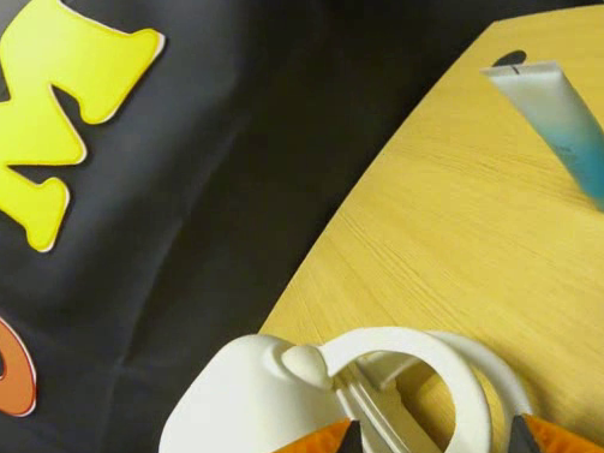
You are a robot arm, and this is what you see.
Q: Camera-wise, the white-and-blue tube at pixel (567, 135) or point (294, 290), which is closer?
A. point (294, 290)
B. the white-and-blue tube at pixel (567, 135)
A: B. the white-and-blue tube at pixel (567, 135)
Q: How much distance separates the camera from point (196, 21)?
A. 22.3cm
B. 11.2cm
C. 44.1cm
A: C. 44.1cm
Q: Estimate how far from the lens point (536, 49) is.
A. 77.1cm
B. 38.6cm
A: B. 38.6cm
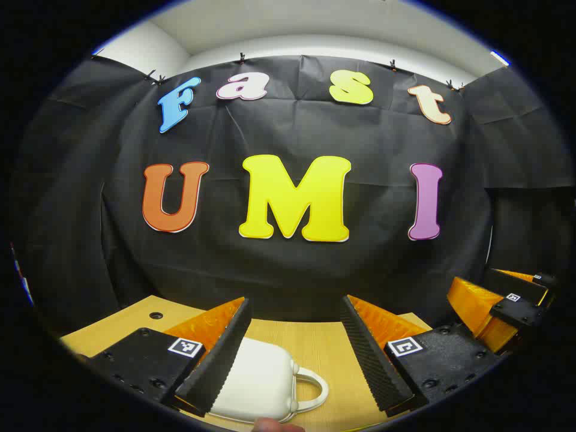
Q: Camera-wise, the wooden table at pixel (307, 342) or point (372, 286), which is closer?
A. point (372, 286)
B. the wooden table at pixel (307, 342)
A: B. the wooden table at pixel (307, 342)
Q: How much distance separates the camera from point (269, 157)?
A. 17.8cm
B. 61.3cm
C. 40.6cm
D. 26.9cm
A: B. 61.3cm
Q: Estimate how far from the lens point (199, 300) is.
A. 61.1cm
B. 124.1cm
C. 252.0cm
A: A. 61.1cm
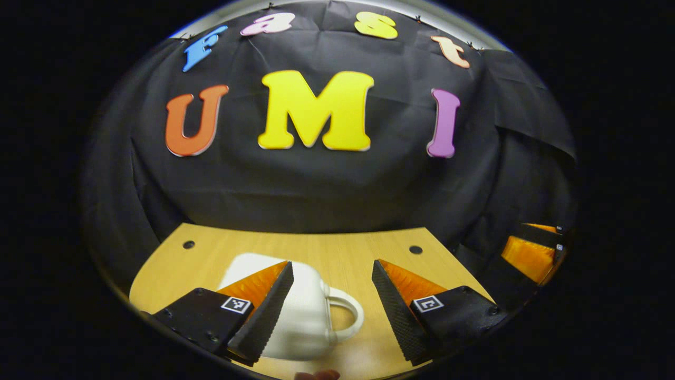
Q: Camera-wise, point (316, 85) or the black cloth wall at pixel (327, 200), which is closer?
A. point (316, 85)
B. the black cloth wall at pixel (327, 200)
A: A. point (316, 85)
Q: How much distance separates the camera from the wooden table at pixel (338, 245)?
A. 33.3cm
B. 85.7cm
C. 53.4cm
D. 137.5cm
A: C. 53.4cm
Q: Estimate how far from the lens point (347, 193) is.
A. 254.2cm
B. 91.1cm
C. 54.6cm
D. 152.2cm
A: C. 54.6cm
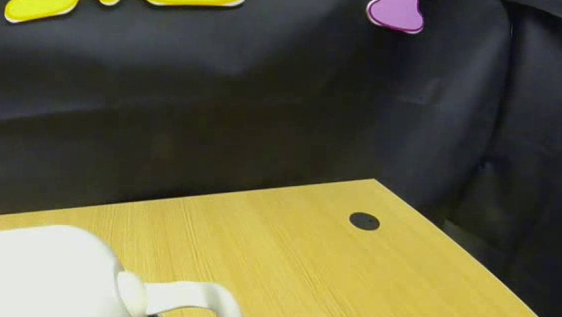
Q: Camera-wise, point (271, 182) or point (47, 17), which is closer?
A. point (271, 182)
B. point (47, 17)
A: B. point (47, 17)
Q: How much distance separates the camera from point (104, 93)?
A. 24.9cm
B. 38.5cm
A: B. 38.5cm
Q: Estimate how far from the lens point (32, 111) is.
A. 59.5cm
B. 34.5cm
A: B. 34.5cm
